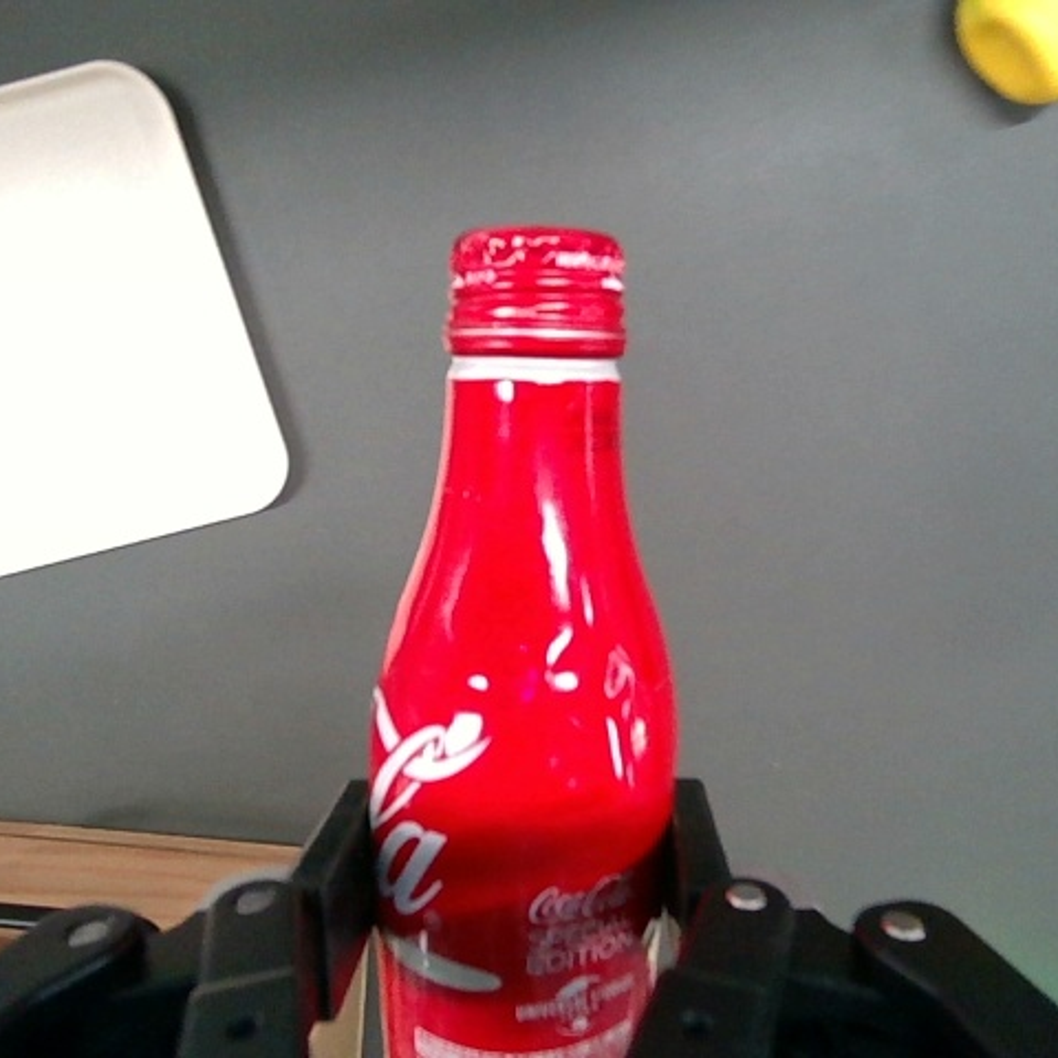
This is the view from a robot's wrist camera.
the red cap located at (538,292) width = 2.5 centimeters
